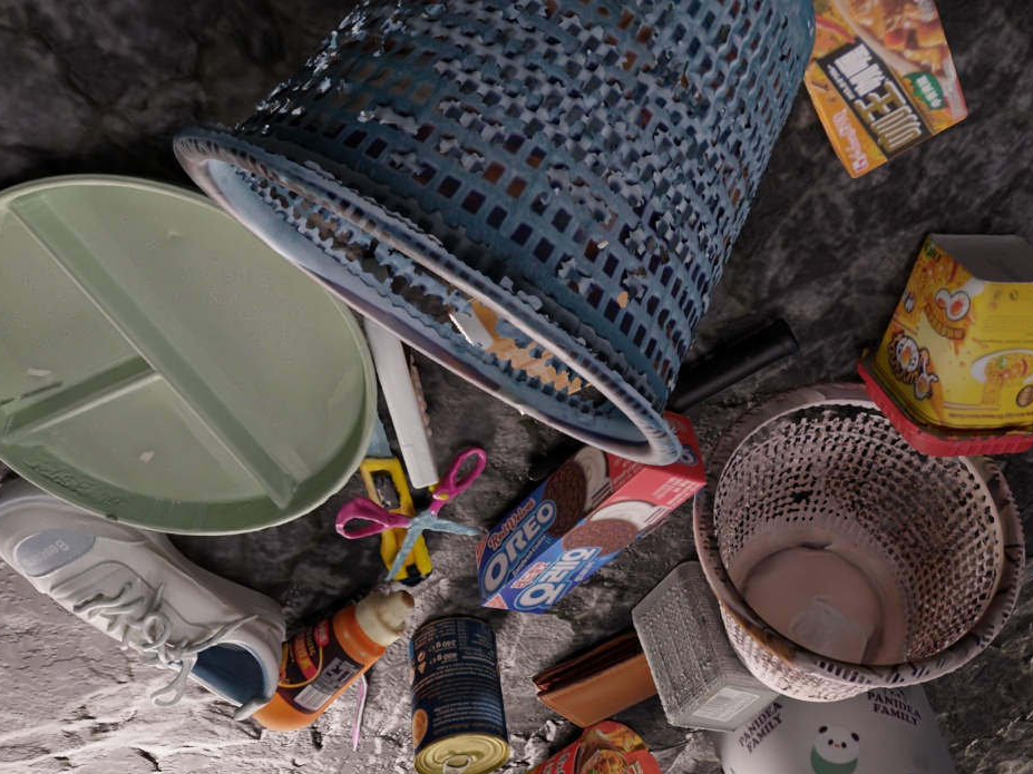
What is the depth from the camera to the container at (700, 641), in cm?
88.1
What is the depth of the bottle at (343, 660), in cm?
79.6
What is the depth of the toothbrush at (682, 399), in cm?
71.3
